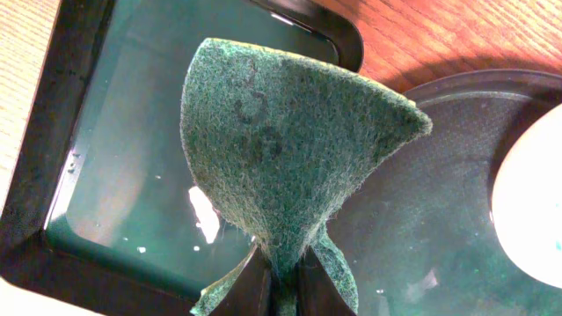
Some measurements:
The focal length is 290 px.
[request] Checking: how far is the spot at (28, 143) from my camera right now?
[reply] Roughly 19.2 centimeters.
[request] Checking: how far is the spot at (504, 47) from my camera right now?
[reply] Roughly 22.9 centimeters.
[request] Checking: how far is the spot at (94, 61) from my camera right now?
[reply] Roughly 21.2 centimeters.
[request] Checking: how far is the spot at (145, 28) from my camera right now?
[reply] Roughly 21.4 centimeters.
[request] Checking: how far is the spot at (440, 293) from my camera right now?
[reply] Roughly 27.0 centimeters.
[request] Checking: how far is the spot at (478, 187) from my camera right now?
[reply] Roughly 24.9 centimeters.
